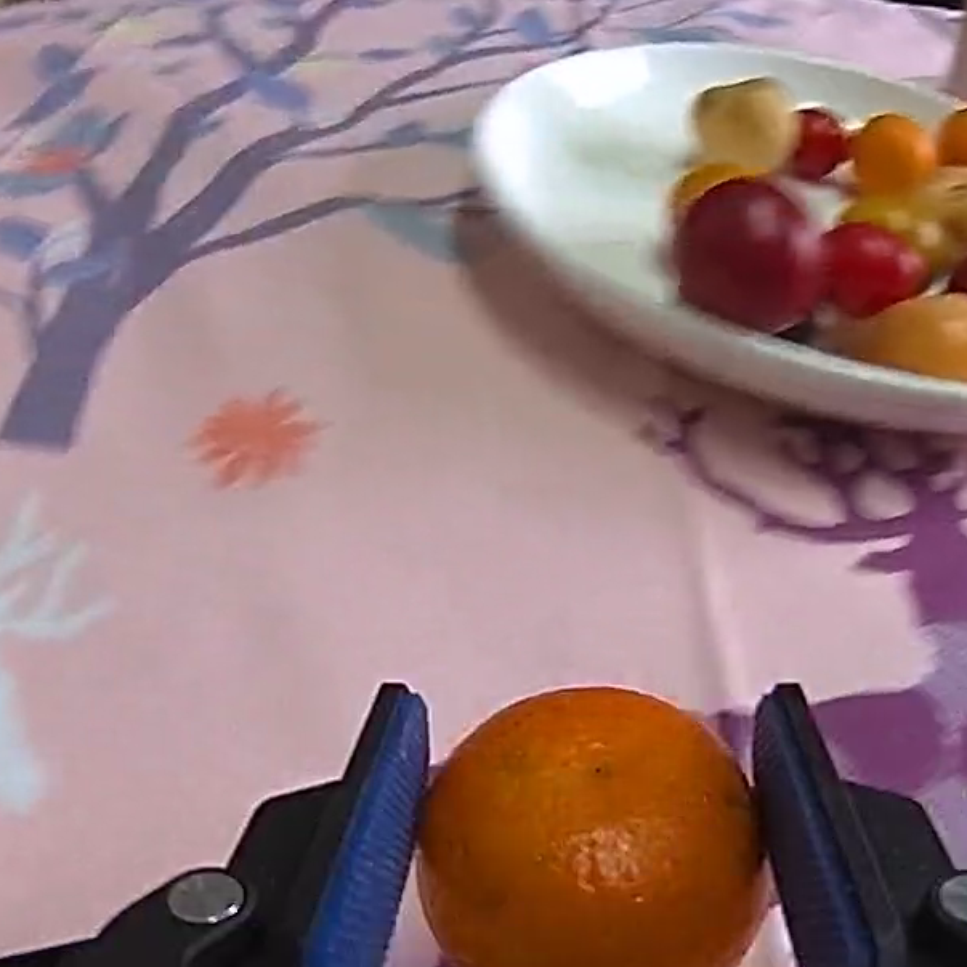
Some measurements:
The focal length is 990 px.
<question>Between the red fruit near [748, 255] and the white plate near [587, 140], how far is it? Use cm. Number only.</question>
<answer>15.8</answer>
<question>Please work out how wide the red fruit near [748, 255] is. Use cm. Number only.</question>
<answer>3.6</answer>
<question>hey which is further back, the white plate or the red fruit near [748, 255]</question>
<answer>white plate</answer>
